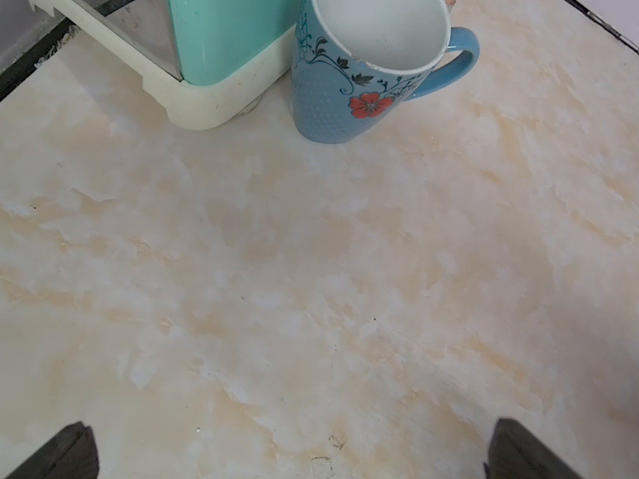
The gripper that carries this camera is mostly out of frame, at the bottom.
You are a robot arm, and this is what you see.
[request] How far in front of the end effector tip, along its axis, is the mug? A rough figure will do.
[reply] Still 0.23 m.
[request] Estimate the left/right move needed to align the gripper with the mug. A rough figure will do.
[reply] It comes to 0.06 m right.
